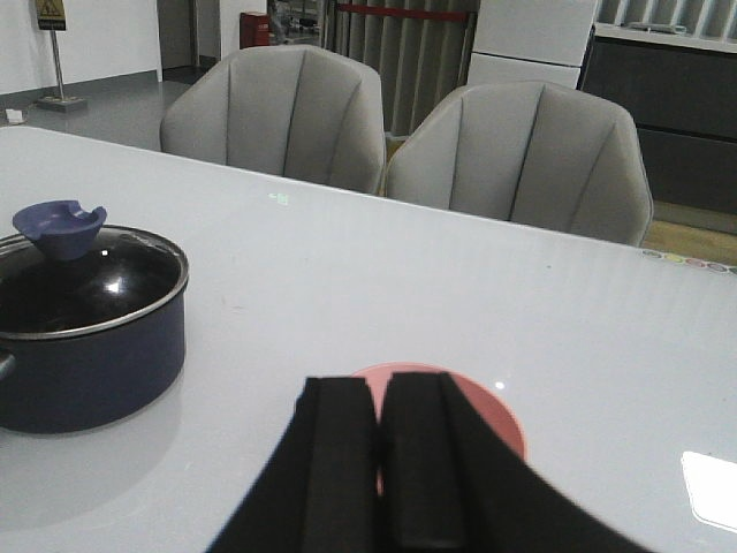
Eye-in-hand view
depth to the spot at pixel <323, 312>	594 mm
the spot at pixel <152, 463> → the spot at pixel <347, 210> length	524 mm
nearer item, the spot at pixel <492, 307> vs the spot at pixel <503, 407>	the spot at pixel <503, 407>
